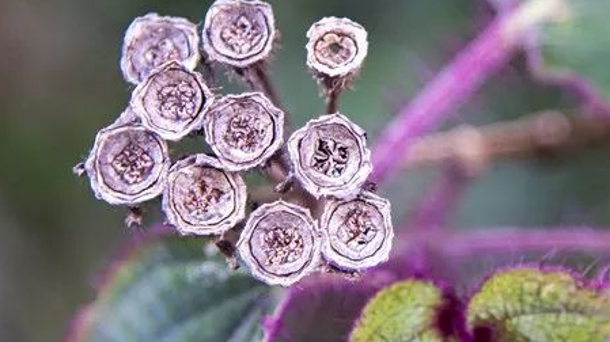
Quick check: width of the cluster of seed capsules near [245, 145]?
0.019 metres

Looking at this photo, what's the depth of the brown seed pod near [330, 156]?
0.090 metres

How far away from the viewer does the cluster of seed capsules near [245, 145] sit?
0.090 metres

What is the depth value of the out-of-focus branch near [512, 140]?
0.146 metres

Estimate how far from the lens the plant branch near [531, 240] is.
0.113 metres

